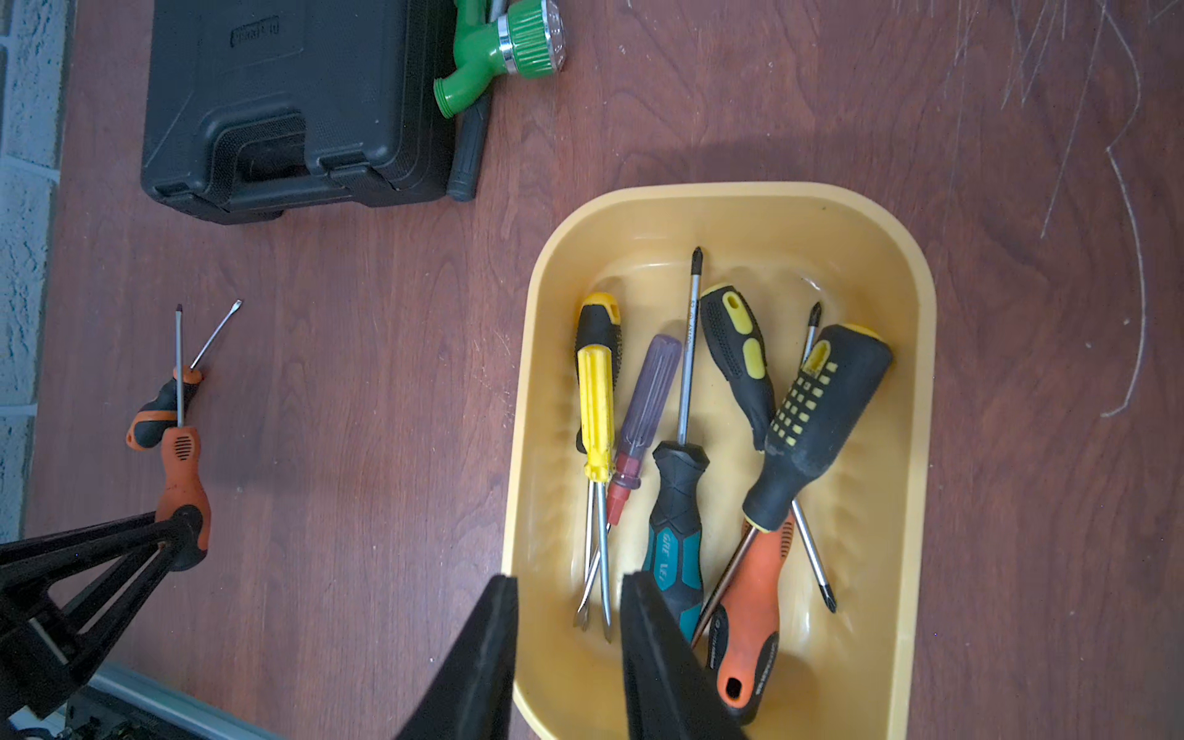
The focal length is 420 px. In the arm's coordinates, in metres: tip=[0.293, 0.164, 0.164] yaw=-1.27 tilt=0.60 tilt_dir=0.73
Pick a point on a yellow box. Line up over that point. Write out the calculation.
Yellow box: at (799, 242)
Going straight down, the gripper lands at: (647, 477)
Error right in the picture ~ 0.079 m
Error up in the picture ~ 0.115 m
Picture right, in the arm's axes = (cos(yaw), sin(yaw)) = (cos(-1.27), sin(-1.27)) = (0.296, -0.955)
Picture up, in the arm's axes = (-sin(yaw), cos(yaw)) = (0.955, 0.296)
Move = error right * picture right + error up * picture up = 0.079 * (0.296, -0.955) + 0.115 * (0.955, 0.296) = (0.133, -0.041) m
New position = tip + move = (0.293, 0.164) + (0.133, -0.041) = (0.426, 0.123) m
Length of the move = sqrt(0.133**2 + (-0.041)**2) = 0.139 m
Lined up to begin with (within 0.02 m)? 0.139 >= 0.02, so no
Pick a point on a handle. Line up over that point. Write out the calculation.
Handle: at (734, 337)
Going straight down, the gripper lands at: (647, 477)
Error right in the picture ~ 0.048 m
Error up in the picture ~ 0.072 m
Picture right, in the arm's axes = (cos(yaw), sin(yaw)) = (cos(-1.27), sin(-1.27)) = (0.296, -0.955)
Picture up, in the arm's axes = (-sin(yaw), cos(yaw)) = (0.955, 0.296)
Move = error right * picture right + error up * picture up = 0.048 * (0.296, -0.955) + 0.072 * (0.955, 0.296) = (0.083, -0.025) m
New position = tip + move = (0.293, 0.164) + (0.083, -0.025) = (0.376, 0.139) m
Length of the move = sqrt(0.083**2 + (-0.025)**2) = 0.087 m
Lined up to begin with (within 0.02 m)? 0.087 >= 0.02, so no
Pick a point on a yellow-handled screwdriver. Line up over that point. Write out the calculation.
Yellow-handled screwdriver: at (594, 358)
Going straight down, the gripper lands at: (647, 477)
Error right in the picture ~ -0.023 m
Error up in the picture ~ 0.063 m
Picture right, in the arm's axes = (cos(yaw), sin(yaw)) = (cos(-1.27), sin(-1.27)) = (0.296, -0.955)
Picture up, in the arm's axes = (-sin(yaw), cos(yaw)) = (0.955, 0.296)
Move = error right * picture right + error up * picture up = -0.023 * (0.296, -0.955) + 0.063 * (0.955, 0.296) = (0.053, 0.041) m
New position = tip + move = (0.293, 0.164) + (0.053, 0.041) = (0.346, 0.205) m
Length of the move = sqrt(0.053**2 + 0.041**2) = 0.067 m
Lined up to begin with (within 0.02 m)? 0.067 >= 0.02, so no
